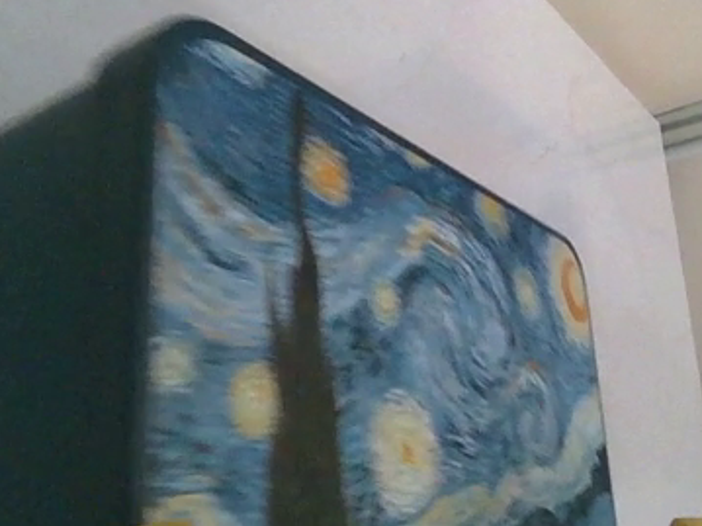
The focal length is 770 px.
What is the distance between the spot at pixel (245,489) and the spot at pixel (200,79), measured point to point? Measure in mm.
The distance is about 65 mm.

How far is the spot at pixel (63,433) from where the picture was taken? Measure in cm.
11.5 cm, roughly.

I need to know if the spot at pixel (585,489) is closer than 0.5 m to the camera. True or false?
True

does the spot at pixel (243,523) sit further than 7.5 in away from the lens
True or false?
False

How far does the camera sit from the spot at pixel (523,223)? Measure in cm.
Looks like 21.7 cm.

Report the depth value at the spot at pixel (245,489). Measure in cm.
The camera is 11.7 cm from the spot at pixel (245,489).

